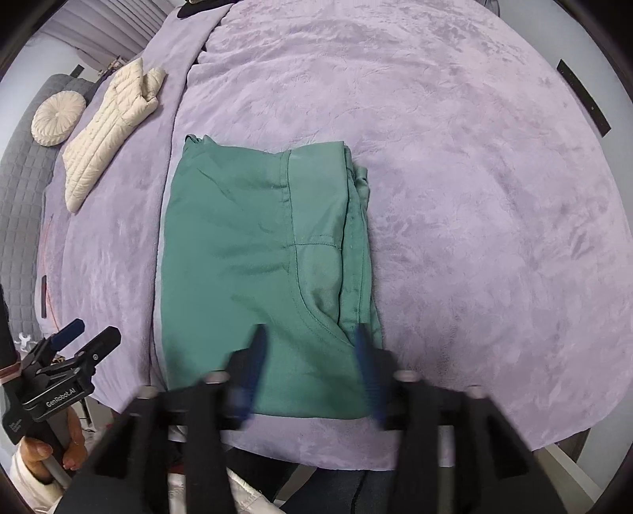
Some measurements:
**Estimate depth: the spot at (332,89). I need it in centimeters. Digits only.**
27.3

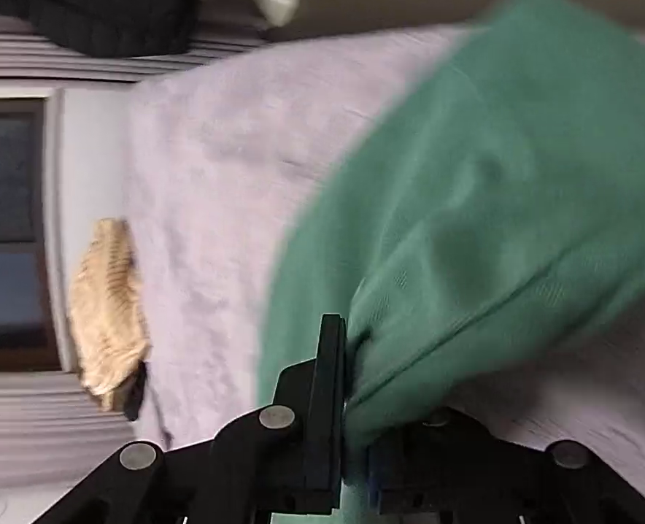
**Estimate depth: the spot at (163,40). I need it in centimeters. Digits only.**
136.4

